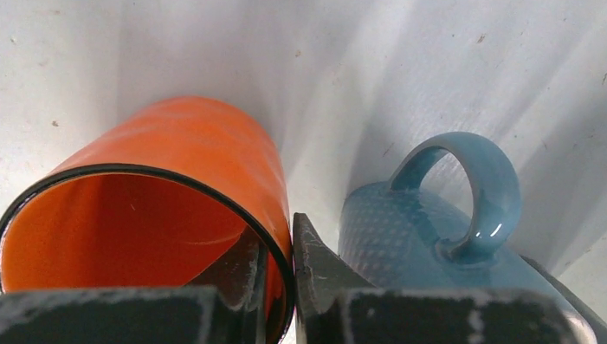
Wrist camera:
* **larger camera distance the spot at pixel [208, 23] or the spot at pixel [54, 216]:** The spot at pixel [208, 23].
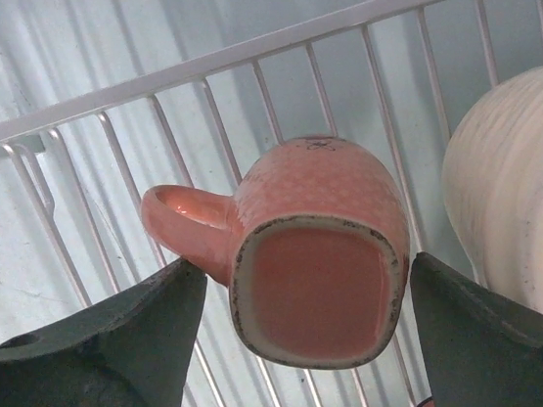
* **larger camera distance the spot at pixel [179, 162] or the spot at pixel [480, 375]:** The spot at pixel [179, 162].
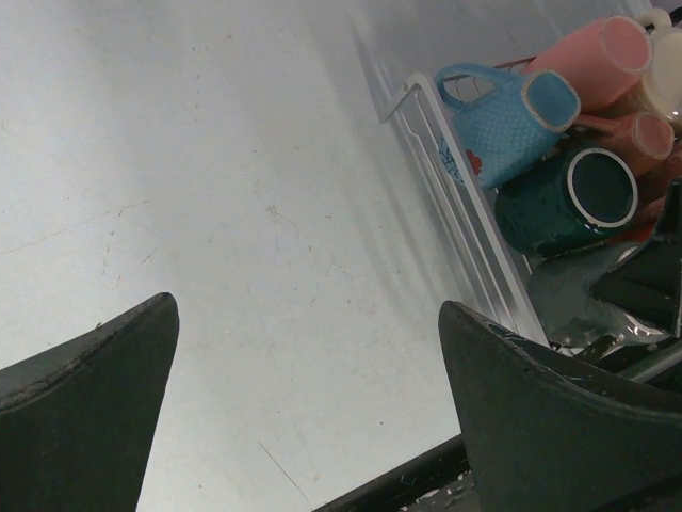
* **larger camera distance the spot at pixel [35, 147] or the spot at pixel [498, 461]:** The spot at pixel [35, 147].
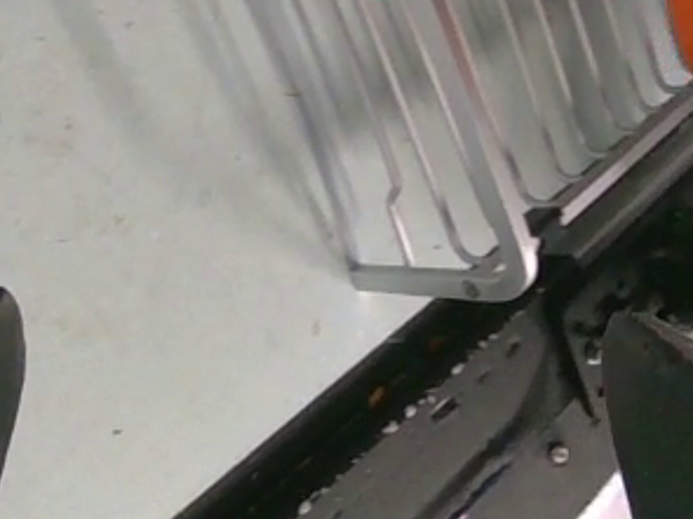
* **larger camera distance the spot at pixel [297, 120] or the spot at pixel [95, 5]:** The spot at pixel [297, 120].
